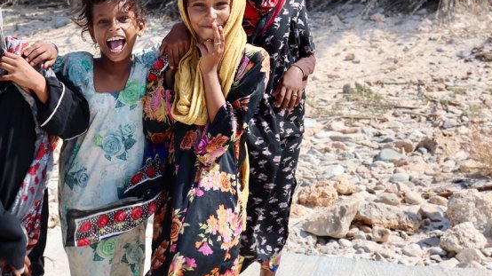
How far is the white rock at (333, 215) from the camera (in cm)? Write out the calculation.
Edges: (305, 232), (363, 199)
Real size ≈ 35.0 cm
Apparent size = √((363 - 305)² + (232 - 199)²) = 67 px
Focal length ≈ 850 px
Distance from the camera = focal length · real size / apparent size = 850 · 35.0 / 67 = 444.0 cm
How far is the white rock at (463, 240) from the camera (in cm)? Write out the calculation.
Edges: (439, 245), (486, 238)
Real size ≈ 23.7 cm
Apparent size = √((486 - 439)² + (245 - 238)²) = 48 px
Distance from the camera = focal length · real size / apparent size = 850 · 23.7 / 48 = 419.7 cm
